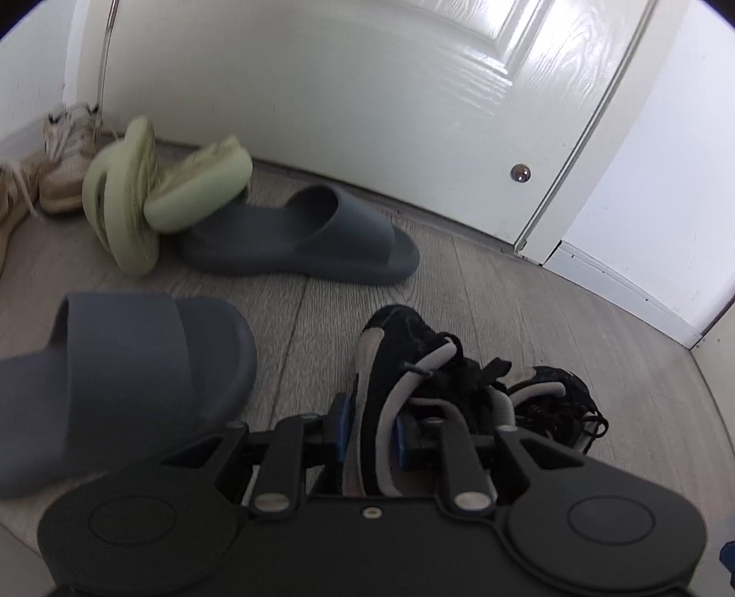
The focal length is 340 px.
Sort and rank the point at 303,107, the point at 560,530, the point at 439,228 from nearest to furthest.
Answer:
the point at 560,530 → the point at 303,107 → the point at 439,228

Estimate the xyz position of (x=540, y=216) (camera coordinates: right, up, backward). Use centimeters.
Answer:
(28.1, 17.1, -51.2)

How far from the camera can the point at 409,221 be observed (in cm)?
50.9

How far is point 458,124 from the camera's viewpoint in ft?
1.383

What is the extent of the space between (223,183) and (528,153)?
0.439 m

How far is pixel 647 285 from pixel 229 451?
0.833 metres

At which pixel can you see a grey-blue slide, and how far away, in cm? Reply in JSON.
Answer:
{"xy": [303, 239], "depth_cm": 31.8}

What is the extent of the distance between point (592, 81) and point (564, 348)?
1.348 feet

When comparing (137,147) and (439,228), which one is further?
(439,228)

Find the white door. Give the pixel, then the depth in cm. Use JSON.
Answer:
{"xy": [322, 92], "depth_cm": 39.5}

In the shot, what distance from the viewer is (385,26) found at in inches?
12.81

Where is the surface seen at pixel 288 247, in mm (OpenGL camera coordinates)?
(-81, 66, -313)

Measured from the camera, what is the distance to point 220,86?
0.377 meters

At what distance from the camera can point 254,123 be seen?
42.5 cm

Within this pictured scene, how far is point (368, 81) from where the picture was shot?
15.13 inches

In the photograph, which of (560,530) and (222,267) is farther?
(222,267)

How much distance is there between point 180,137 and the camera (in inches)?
16.92

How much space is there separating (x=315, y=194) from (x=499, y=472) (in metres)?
0.326

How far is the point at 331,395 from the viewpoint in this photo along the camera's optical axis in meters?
0.258
